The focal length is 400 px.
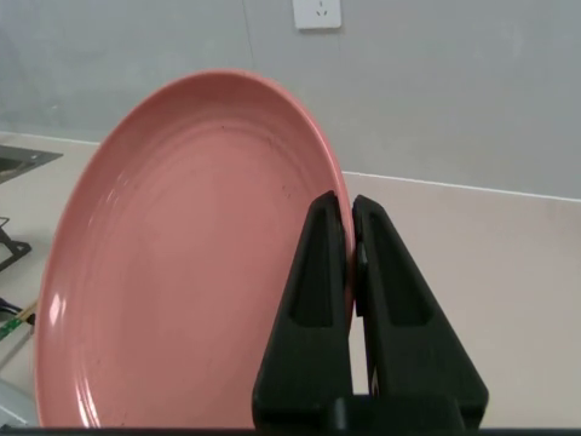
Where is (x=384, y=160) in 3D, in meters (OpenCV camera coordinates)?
(0.179, -0.109, 0.744)

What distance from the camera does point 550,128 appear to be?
1.888ft

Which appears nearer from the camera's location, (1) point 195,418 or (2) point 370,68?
(1) point 195,418

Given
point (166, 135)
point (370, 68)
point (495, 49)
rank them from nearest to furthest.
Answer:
point (166, 135)
point (495, 49)
point (370, 68)

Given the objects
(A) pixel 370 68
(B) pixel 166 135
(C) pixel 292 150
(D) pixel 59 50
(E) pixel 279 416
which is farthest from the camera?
(D) pixel 59 50

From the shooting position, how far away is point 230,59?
786 millimetres

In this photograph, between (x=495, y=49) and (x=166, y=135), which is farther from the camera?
(x=495, y=49)

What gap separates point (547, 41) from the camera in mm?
519

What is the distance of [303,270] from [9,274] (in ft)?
2.402

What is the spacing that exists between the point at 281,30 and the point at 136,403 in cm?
67.5

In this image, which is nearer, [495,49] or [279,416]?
[279,416]

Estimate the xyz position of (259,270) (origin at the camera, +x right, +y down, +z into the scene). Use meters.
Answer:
(-0.012, 0.020, 0.150)

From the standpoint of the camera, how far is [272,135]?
6.04 inches

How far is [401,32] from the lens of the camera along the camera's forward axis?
0.605 m

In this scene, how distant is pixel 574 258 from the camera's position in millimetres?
484

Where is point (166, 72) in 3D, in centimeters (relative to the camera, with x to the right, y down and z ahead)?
(-27.3, -32.1, 88.7)

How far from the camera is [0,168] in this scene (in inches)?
43.19

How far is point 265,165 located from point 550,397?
36.5 centimetres

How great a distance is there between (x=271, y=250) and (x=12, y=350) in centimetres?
52.0

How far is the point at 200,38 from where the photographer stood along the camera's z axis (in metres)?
0.794

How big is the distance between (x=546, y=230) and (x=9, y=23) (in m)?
1.309

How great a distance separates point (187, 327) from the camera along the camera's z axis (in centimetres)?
16.6
